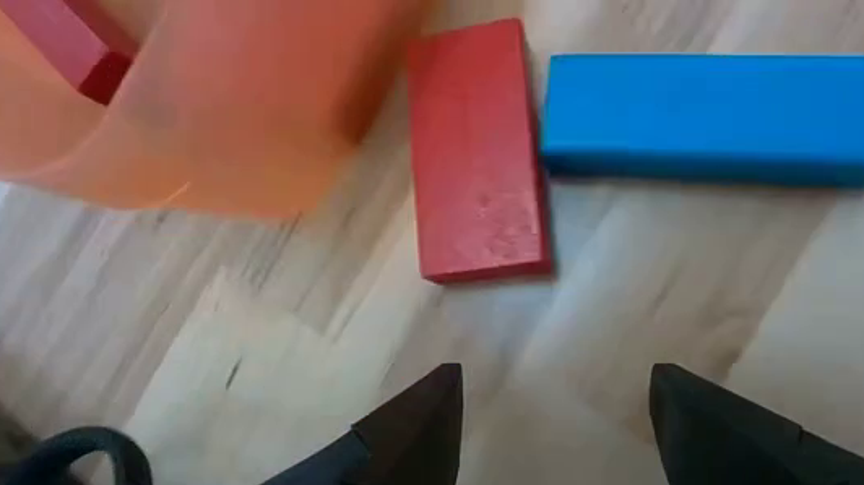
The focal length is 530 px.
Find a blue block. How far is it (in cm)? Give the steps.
Position in the image: (770, 120)
Edge pixels: (725, 181), (727, 56)
Size in pixels = sqrt((727 - 725)^2 + (181 - 56)^2) = 125 px
Real size ≈ 2.6 cm
Distance = focal length * real size / size in pixels = 530 * 2.6 / 125 = 11.0 cm
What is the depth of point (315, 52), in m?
0.114
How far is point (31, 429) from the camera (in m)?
0.159
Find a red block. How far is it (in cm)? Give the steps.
Position in the image: (483, 221)
Edge pixels: (413, 159), (534, 146)
Size in pixels = sqrt((534 - 413)^2 + (159 - 146)^2) = 122 px
Real size ≈ 2.9 cm
Distance = focal length * real size / size in pixels = 530 * 2.9 / 122 = 12.6 cm
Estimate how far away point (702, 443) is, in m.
0.077
